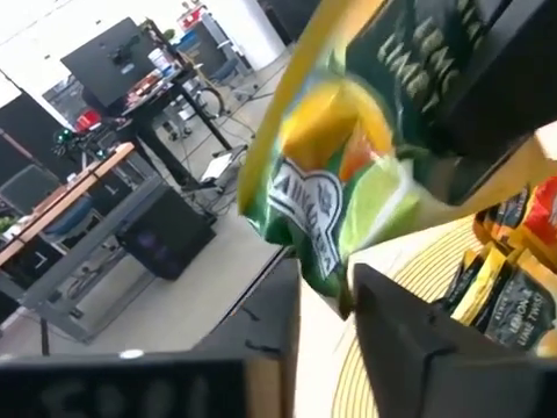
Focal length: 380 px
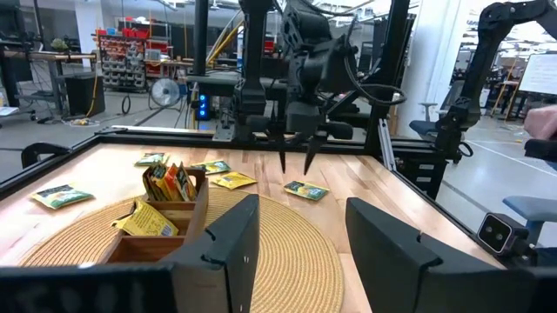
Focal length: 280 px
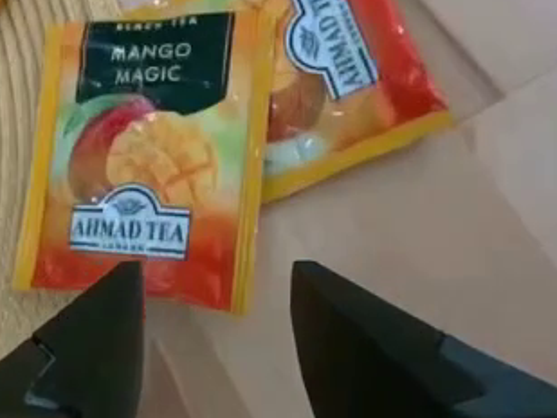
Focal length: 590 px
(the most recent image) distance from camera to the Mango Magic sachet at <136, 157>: 0.15 meters
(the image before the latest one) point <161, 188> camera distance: 0.38 meters
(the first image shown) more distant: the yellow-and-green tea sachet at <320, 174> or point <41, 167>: point <41, 167>
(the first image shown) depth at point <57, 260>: 2.59 meters
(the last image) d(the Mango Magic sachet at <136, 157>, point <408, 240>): 0.07 meters
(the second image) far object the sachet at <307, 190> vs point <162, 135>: point <162, 135>
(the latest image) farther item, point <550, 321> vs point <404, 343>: point <550, 321>
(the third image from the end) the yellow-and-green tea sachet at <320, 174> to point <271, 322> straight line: 0.04 meters
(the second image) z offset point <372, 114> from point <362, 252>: 0.66 meters
